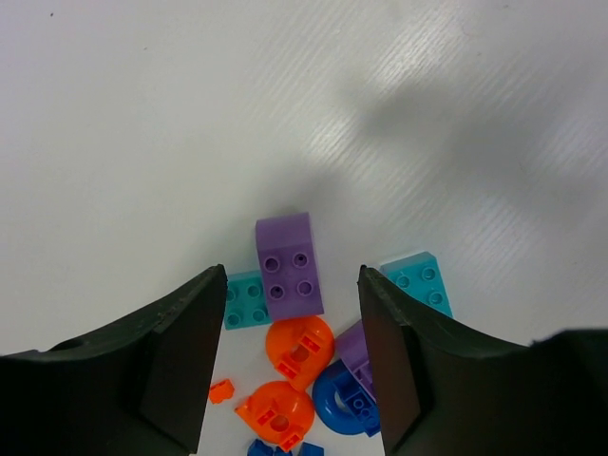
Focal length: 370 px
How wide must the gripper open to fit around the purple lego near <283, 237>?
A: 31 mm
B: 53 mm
A

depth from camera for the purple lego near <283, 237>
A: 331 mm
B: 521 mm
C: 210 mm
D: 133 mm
C

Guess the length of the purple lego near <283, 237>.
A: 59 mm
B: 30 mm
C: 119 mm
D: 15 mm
A

